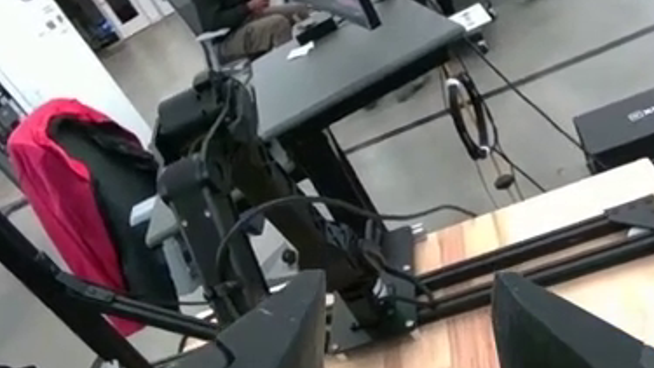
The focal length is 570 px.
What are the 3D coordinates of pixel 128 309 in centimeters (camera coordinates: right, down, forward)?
(-26.0, 16.5, 75.4)

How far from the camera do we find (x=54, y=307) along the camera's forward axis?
2.471 feet

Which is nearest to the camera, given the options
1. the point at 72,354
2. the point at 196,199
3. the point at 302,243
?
the point at 196,199

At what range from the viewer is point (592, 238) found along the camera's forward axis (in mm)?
689

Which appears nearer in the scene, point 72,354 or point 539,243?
point 539,243

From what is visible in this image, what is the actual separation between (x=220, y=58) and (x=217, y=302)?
3187 millimetres

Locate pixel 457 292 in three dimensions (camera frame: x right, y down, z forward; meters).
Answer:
(0.170, 0.140, 0.726)

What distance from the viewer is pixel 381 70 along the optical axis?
110.9 centimetres

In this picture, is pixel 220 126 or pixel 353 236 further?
pixel 353 236

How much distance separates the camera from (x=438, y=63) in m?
1.115

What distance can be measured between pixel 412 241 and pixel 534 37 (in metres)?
2.784

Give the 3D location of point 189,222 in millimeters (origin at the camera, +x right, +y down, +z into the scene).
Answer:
(-109, 31, 458)

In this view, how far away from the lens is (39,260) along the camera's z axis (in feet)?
2.385

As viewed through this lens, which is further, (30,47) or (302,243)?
(30,47)

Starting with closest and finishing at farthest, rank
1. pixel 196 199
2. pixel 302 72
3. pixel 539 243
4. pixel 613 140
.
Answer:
pixel 196 199, pixel 539 243, pixel 302 72, pixel 613 140

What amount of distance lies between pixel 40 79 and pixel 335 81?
337.7cm

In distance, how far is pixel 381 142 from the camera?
3.046m

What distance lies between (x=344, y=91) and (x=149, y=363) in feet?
1.978

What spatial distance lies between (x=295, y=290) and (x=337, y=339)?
689mm

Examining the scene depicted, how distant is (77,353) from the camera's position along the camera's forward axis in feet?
8.661

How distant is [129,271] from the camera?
1775 mm

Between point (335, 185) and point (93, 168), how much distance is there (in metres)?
0.984

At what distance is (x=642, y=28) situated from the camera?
2.762 metres
